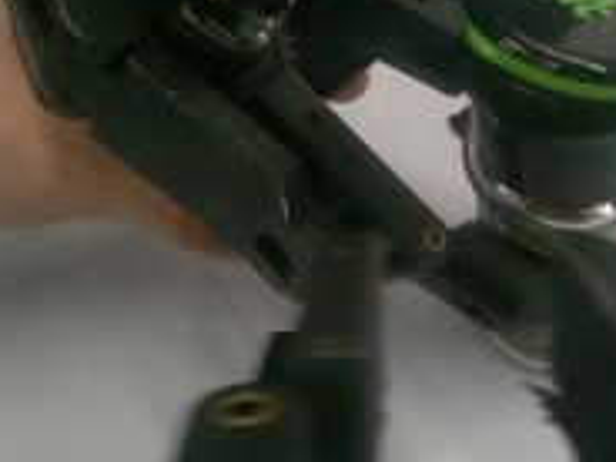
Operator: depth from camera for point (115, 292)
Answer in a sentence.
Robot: The z-distance from the camera to point (115, 292) is 24.7 cm.
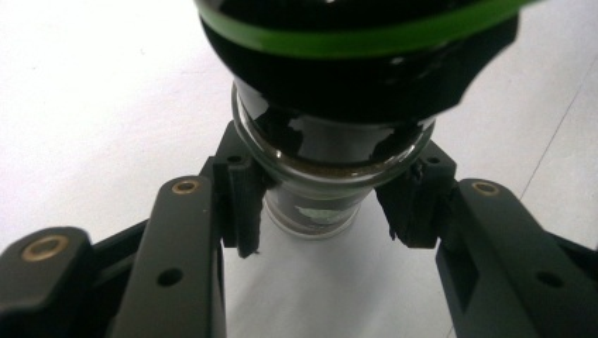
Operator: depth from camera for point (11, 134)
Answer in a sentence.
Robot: The z-distance from the camera to point (11, 134) is 14.4 cm.
